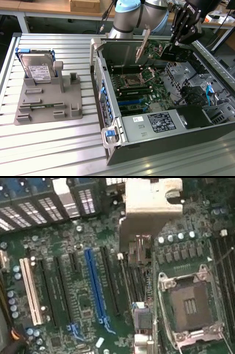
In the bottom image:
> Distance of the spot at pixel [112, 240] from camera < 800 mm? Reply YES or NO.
YES
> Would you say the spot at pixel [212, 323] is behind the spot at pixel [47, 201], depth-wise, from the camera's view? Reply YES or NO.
YES
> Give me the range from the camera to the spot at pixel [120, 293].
about 397 mm
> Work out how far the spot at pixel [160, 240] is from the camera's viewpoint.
about 400 mm
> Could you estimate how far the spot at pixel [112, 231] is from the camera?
about 408 mm
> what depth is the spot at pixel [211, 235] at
about 404 mm
